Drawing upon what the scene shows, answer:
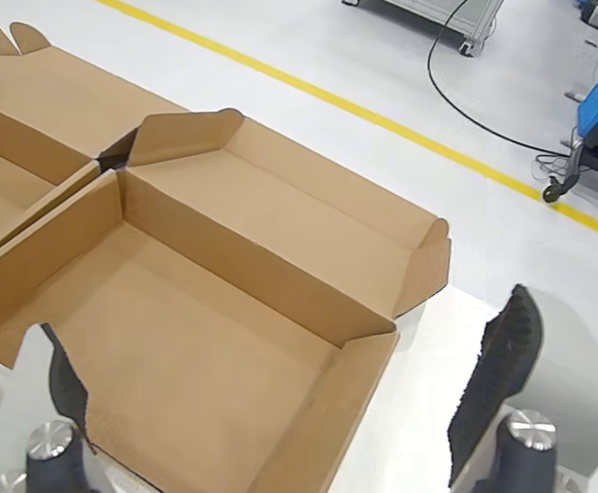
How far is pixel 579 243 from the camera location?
1783mm

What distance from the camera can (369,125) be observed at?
6.542 ft

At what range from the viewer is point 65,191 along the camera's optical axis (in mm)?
418

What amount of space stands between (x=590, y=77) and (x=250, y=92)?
2.796 m

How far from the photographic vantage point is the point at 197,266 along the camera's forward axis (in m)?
0.470

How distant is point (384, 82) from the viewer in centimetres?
232.7

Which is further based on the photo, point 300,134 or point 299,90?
point 299,90

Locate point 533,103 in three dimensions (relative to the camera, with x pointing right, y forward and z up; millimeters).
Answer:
(1403, 2631, 861)

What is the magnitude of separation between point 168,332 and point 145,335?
21 millimetres

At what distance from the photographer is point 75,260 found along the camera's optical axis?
44.2 cm

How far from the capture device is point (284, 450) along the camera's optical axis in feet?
1.161

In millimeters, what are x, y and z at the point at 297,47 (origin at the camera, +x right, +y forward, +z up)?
(-18, 2351, 1032)

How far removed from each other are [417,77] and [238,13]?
1040mm

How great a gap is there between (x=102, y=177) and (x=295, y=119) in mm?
1514

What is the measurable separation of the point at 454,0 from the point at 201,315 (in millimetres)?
3001

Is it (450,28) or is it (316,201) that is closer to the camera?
(316,201)

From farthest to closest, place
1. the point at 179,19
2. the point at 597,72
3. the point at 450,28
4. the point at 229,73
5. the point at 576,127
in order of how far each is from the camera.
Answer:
the point at 597,72 > the point at 450,28 > the point at 576,127 > the point at 179,19 > the point at 229,73

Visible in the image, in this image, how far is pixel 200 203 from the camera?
0.447 metres

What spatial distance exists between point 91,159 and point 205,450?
311 millimetres

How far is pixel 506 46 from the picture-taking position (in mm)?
3203

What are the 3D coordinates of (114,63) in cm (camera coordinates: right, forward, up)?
(-76.1, 183.0, 74.7)

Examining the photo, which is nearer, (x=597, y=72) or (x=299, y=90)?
(x=299, y=90)

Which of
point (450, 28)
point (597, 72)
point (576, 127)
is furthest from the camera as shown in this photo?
point (597, 72)
